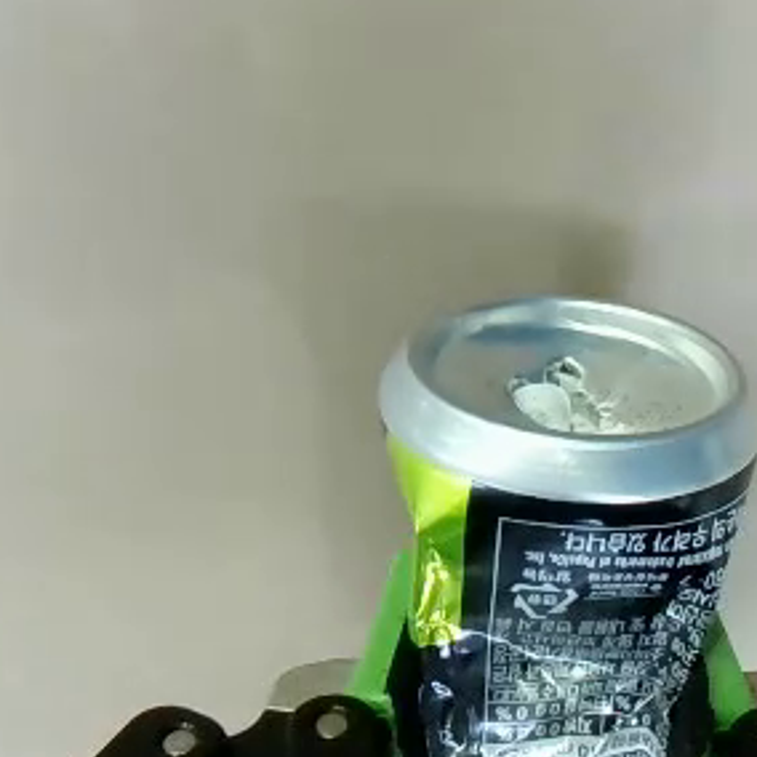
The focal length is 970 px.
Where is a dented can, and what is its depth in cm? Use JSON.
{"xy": [569, 435], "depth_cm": 10.7}
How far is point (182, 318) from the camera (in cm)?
17.1
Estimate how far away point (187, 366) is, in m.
0.174
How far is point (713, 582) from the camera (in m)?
0.115
